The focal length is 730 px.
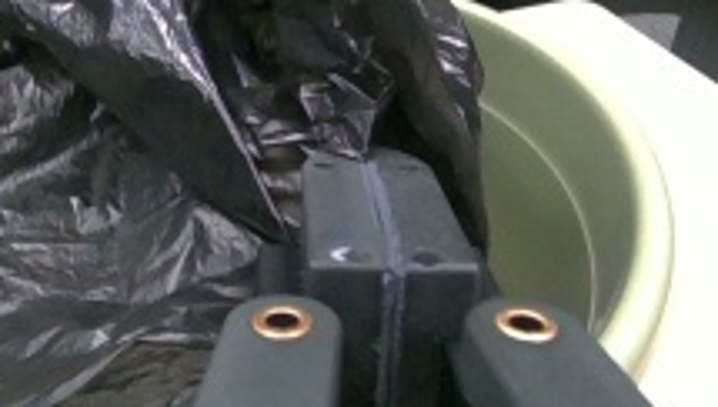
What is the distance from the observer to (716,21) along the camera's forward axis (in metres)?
1.612

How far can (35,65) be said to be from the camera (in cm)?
15.3

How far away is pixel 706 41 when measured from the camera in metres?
1.648

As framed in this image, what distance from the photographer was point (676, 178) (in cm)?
50.0

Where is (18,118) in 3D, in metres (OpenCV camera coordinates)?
(-0.075, -0.019, 0.152)

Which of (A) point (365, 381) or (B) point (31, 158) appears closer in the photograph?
(A) point (365, 381)

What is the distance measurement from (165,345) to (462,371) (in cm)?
6.7

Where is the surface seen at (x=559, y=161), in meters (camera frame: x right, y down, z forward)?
(0.061, -0.013, 0.231)

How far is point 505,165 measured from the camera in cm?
25.1

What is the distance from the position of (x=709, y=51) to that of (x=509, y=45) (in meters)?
1.616

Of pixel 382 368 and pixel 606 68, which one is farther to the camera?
pixel 606 68

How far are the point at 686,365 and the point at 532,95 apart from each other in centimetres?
21.7

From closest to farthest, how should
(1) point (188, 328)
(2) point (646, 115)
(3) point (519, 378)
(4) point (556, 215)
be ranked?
(3) point (519, 378) → (1) point (188, 328) → (4) point (556, 215) → (2) point (646, 115)

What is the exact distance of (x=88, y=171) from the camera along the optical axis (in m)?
0.149

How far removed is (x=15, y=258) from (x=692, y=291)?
382 millimetres

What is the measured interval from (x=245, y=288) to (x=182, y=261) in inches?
0.53

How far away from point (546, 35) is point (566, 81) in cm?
44.1

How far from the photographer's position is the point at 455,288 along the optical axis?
81 mm

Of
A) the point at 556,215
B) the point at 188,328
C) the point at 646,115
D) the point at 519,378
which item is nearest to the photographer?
the point at 519,378

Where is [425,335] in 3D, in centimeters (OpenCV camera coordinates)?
(0.7, 1.4, 8.2)

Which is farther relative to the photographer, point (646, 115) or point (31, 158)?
point (646, 115)

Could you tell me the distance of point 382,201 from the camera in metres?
0.095

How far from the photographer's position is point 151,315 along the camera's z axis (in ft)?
0.422
